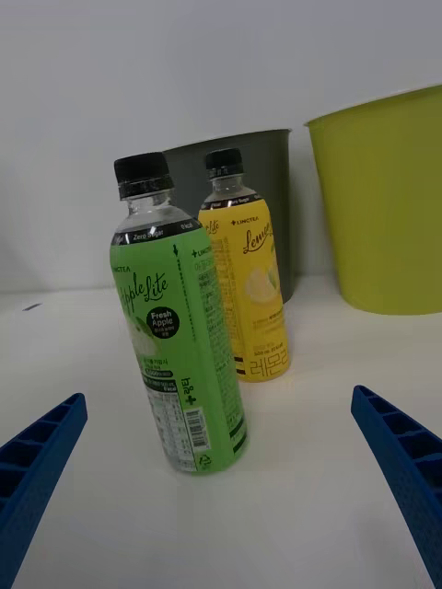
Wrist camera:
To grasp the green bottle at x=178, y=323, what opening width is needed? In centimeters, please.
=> 5.8 centimeters
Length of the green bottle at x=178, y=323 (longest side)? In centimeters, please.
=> 20.3 centimeters
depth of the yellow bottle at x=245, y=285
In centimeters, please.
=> 30.6 centimeters
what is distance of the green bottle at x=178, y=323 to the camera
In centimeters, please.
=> 20.6 centimeters
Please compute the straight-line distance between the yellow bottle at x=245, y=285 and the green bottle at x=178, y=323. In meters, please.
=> 0.113 meters
